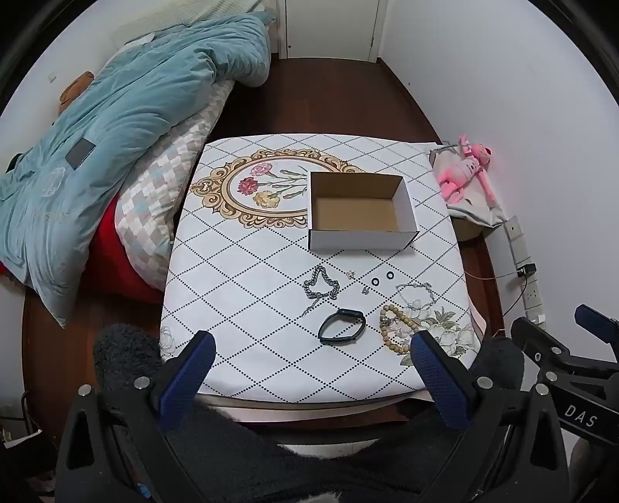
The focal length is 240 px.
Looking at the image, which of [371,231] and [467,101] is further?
[467,101]

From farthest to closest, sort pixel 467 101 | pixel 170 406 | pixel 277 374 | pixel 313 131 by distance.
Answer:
pixel 313 131
pixel 467 101
pixel 277 374
pixel 170 406

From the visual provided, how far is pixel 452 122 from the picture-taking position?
895mm

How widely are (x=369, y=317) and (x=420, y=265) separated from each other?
0.453 ft

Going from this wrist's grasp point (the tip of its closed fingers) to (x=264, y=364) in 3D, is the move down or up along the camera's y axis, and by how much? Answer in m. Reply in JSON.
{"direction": "down", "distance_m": 0.119}

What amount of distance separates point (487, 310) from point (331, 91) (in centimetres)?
160.2

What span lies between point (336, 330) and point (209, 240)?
271mm

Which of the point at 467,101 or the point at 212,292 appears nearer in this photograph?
the point at 212,292

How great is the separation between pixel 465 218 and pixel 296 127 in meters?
0.969

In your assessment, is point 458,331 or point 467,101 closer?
point 458,331

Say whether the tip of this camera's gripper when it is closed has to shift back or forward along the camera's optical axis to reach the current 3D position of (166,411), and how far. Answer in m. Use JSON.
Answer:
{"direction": "back", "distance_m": 0.072}

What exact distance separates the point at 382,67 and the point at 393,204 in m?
2.061

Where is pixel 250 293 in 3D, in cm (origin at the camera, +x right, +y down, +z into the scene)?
(-9.7, 4.9, 37.3)

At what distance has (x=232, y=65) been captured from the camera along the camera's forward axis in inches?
23.28

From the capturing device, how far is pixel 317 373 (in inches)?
13.03

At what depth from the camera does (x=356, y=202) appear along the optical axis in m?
0.442

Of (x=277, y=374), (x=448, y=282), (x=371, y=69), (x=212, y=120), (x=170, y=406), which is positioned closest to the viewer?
(x=170, y=406)

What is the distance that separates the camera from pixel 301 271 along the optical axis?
1.282 ft

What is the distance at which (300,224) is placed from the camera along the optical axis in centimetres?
42.3

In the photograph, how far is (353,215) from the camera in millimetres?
431

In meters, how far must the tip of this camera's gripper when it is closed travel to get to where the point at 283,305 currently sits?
0.244

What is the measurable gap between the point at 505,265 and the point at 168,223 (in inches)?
43.81

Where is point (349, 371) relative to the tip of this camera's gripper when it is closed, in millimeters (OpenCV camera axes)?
(58, 130, 203)

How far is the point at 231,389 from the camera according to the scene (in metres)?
0.315

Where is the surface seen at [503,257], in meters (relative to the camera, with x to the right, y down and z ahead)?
(0.764, -0.023, 0.716)

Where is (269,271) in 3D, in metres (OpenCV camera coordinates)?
(-0.068, 0.014, 0.388)

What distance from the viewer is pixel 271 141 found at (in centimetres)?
50.4
